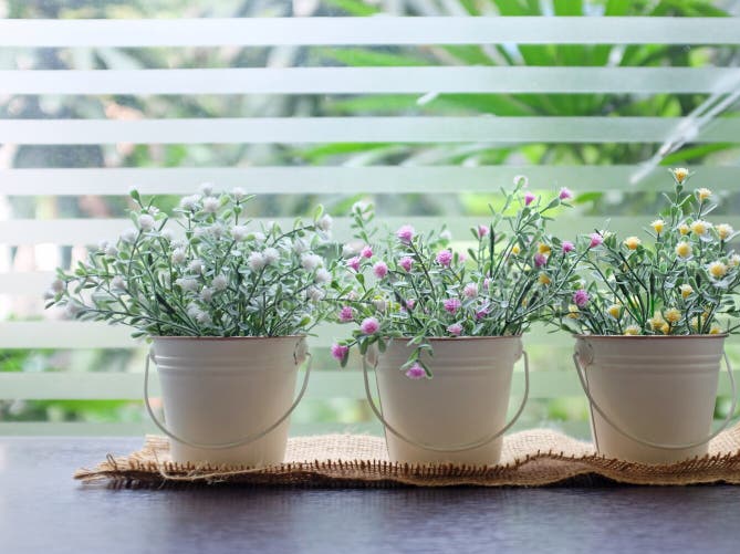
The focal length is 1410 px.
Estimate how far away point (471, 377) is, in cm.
93.6
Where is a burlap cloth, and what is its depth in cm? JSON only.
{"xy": [511, 468], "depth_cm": 96.3}
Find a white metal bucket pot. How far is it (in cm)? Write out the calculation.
Position in the image: (228, 396)
Edge pixels: (146, 403), (305, 387)
Apparent span = √((305 - 146)² + (403 - 387)²) = 160 px
Physical span ≈ 10.7 cm
Distance = focal length · physical span / apparent span = 1410 · 10.7 / 160 = 94.3 cm
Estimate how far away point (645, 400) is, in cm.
94.7
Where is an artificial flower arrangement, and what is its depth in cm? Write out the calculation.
Position in the image: (204, 272)
Edge pixels: (53, 283), (334, 265)
Apparent span = √((334 - 53)² + (283 - 265)²) = 282 px
Physical span ≈ 19.1 cm
Distance = focal length · physical span / apparent span = 1410 · 19.1 / 282 = 95.5 cm
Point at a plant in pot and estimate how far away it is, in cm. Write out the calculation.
Position in the image: (665, 325)
Edge pixels: (621, 458), (709, 190)
Apparent span = √((709 - 621)² + (458 - 190)²) = 282 px
Physical span ≈ 19.2 cm
Distance = focal length · physical span / apparent span = 1410 · 19.2 / 282 = 96.0 cm
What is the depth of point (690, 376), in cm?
94.8
